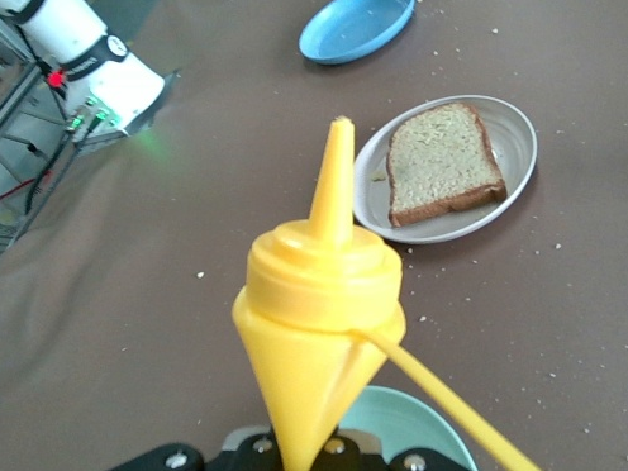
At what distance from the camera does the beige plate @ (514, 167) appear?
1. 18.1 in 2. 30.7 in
1.

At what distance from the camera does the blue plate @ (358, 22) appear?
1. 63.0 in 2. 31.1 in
2.

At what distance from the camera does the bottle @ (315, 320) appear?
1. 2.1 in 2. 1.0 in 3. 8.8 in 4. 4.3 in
4.

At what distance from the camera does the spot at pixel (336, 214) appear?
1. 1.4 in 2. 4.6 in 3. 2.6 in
2.

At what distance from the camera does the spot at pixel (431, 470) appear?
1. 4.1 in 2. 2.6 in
1.

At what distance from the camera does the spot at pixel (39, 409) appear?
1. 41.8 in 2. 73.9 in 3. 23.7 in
3.

